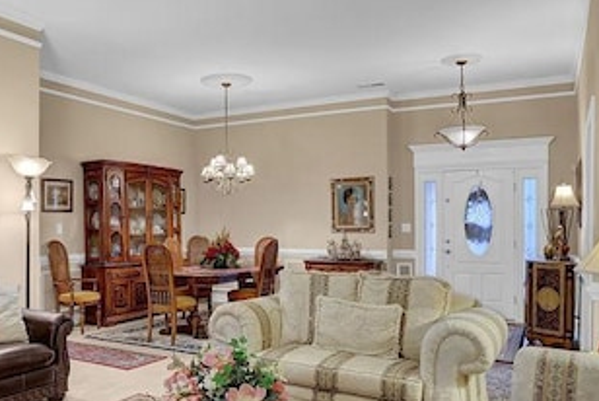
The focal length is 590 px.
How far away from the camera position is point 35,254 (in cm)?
522

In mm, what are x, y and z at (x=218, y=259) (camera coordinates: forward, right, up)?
(7116, -998, -727)

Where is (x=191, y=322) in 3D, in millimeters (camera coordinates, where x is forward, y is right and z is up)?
(6656, -1255, -1407)

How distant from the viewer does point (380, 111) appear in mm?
8448

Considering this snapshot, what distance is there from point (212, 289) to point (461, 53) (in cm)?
368

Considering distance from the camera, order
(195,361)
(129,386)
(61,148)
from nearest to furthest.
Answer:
(195,361) → (129,386) → (61,148)

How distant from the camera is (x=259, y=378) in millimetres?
2032

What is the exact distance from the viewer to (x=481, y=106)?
8.32 meters

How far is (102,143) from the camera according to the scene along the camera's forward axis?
298 inches

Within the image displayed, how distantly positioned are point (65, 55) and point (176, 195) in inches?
110

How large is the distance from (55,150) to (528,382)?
5.95m

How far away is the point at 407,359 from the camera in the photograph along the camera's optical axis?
373 cm

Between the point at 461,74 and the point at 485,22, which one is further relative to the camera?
the point at 461,74

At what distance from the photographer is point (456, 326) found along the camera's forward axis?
10.9 ft

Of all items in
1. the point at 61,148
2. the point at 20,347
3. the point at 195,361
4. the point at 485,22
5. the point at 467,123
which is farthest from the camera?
the point at 467,123

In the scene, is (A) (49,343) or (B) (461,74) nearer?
(A) (49,343)

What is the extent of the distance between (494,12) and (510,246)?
3.42m

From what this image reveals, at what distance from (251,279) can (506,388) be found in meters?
3.26

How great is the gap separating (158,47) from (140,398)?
3.62m

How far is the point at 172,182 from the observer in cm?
838

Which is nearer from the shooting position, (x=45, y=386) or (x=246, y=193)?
(x=45, y=386)

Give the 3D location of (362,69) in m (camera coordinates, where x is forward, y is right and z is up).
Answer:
(7.29, 0.67, 1.49)

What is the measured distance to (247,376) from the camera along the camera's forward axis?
203 centimetres
